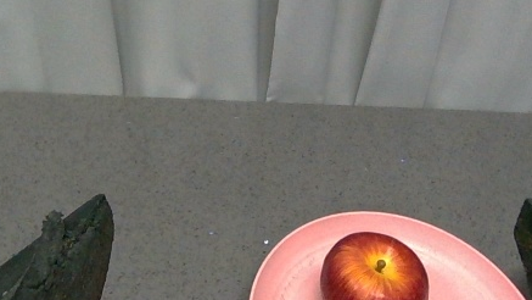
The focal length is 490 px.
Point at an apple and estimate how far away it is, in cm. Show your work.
Location: (373, 276)
Edge pixels: (322, 292), (427, 292)
Apparent size = 427 - 322 = 105 px
Actual size: about 7.6 cm
Distance = focal length * actual size / apparent size = 490 * 7.6 / 105 = 35.5 cm
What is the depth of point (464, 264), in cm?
43.2
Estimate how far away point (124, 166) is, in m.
0.552
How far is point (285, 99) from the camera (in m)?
0.689
